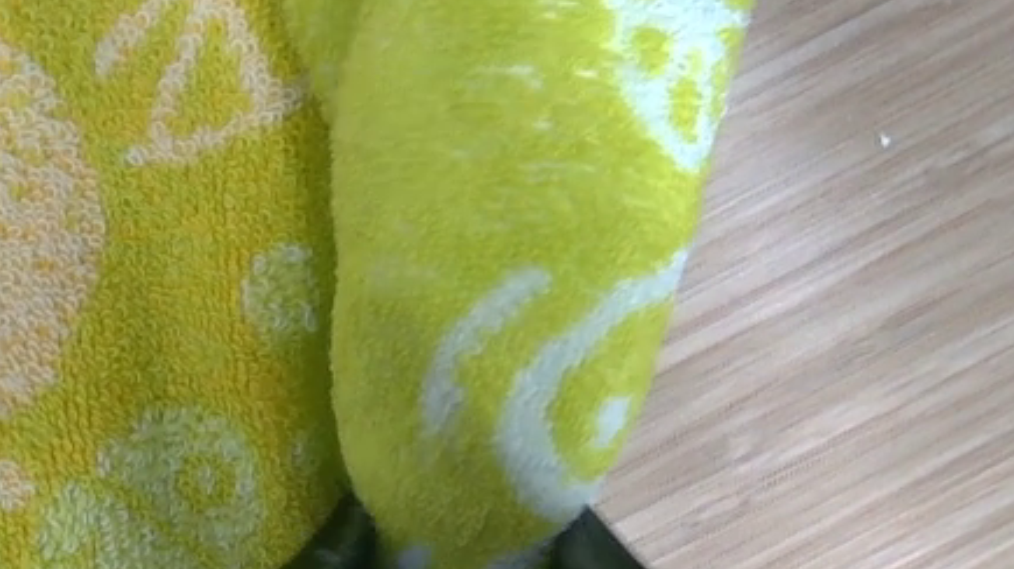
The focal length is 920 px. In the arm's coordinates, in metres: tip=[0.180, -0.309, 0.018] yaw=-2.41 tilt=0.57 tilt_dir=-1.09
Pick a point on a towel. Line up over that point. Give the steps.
Towel: pixel (245, 187)
Spot straight below the gripper: (468, 508)
Offset right in the image ≈ -0.031 m
Offset up in the image ≈ 0.052 m
Image right, in the arm's axes = (cos(yaw), sin(yaw)) = (cos(-2.41), sin(-2.41)) = (-0.744, -0.668)
Image up, in the arm's axes = (-sin(yaw), cos(yaw)) = (0.668, -0.744)
Move = offset right × image right + offset up × image up = -0.031 × (-0.744, -0.668) + 0.052 × (0.668, -0.744) = (0.058, -0.018) m
Target = tip + move = (0.180, -0.309) + (0.058, -0.018) = (0.238, -0.327) m
Distance to move = √(0.058² + (-0.018)²) = 0.061 m
Lined up already (within 0.02 m)? 0.061 ≥ 0.02, so no
